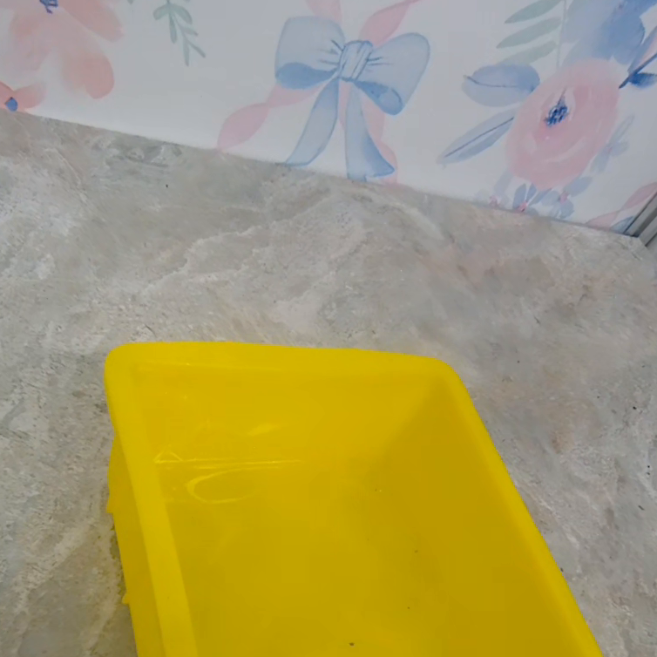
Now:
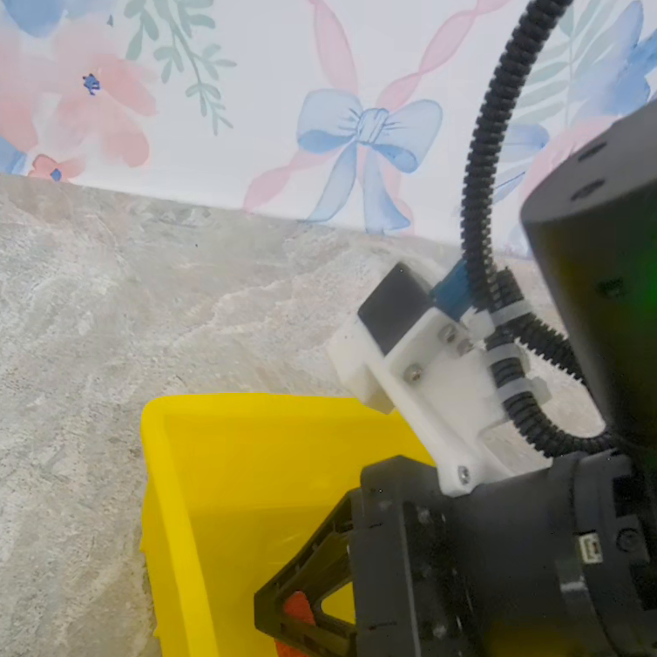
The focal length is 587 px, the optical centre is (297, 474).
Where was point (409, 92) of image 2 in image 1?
[395, 24]
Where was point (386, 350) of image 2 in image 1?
moved
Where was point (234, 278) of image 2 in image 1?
[208, 222]
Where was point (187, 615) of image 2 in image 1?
[157, 582]
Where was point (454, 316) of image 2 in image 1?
moved
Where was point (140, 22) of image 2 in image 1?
out of view
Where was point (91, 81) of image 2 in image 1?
out of view
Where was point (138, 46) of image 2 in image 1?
out of view
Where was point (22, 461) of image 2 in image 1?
out of view
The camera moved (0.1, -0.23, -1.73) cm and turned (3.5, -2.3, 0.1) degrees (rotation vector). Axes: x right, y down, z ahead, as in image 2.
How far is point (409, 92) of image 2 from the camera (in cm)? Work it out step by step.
In image 1: (395, 24)
Lens distortion: small, but non-square pixels can throw off triangulation
Estimated depth: about 50.8 cm
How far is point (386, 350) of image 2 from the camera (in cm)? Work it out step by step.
In image 1: it moved, so can't triangulate
Estimated depth: about 21.2 cm
